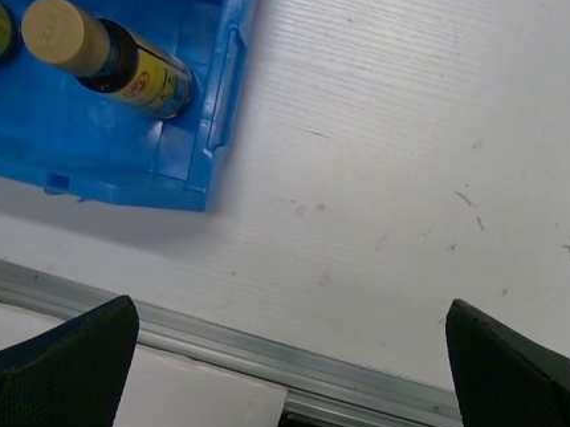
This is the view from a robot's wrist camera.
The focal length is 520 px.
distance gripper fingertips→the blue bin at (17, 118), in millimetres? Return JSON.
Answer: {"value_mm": 325}
